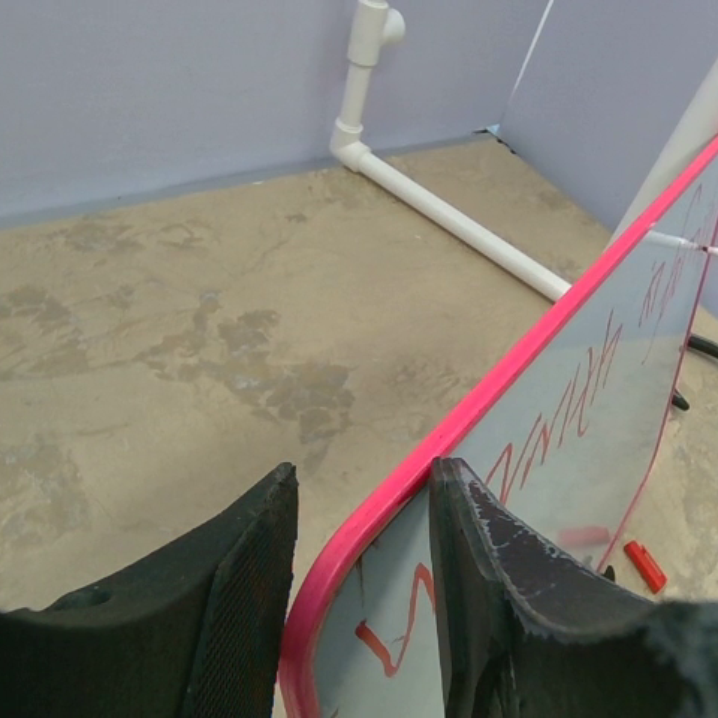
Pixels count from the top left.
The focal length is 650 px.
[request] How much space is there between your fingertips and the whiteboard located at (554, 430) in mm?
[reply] 108
